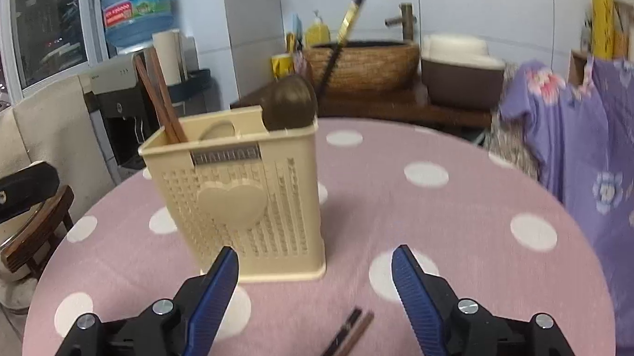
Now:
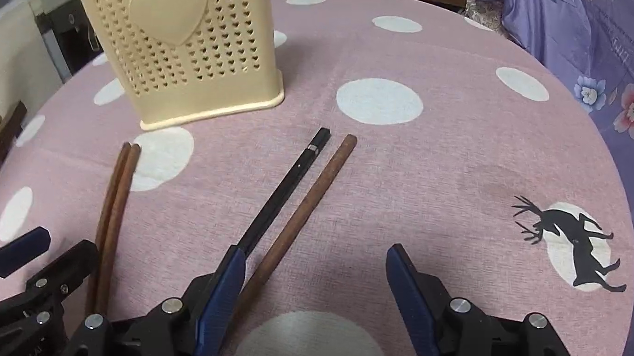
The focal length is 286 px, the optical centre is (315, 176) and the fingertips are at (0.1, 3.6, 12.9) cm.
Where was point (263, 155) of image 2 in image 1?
[308, 326]
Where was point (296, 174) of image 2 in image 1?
[334, 348]
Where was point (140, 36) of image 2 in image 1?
[206, 217]
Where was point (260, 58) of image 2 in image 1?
[308, 244]
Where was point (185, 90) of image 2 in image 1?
[244, 260]
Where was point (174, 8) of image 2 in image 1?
[237, 205]
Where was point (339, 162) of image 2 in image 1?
[368, 333]
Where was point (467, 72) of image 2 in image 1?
[484, 230]
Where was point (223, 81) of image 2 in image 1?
[276, 259]
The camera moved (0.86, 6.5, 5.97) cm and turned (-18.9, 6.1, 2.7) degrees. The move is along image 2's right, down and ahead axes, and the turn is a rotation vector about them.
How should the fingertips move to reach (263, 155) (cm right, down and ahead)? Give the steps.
Match in image 1: (308, 326)
Lens distortion: too large to triangulate
Estimated depth ≈ 18.8 cm
Right of the camera = (x − centre x) × depth / focal length = (263 − 315) × 18.8 / 286 = -3.4 cm
Down from the camera = (y − centre y) × depth / focal length = (155 − 176) × 18.8 / 286 = -1.4 cm
Offset = (right, down, depth) − fingertips = (-3.4, -1.4, 18.8) − (0.1, 3.6, 12.9) = (-3.5, -5.0, 5.9) cm
Between the fingers? no
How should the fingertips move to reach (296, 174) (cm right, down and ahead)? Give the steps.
Match in image 1: (334, 348)
Lens distortion: too large to triangulate
Estimated depth ≈ 17.0 cm
Right of the camera = (x − centre x) × depth / focal length = (296 − 315) × 17.0 / 286 = -1.1 cm
Down from the camera = (y − centre y) × depth / focal length = (174 − 176) × 17.0 / 286 = -0.1 cm
Offset = (right, down, depth) − fingertips = (-1.1, -0.1, 17.0) − (0.1, 3.6, 12.9) = (-1.2, -3.7, 4.1) cm
Between the fingers? no
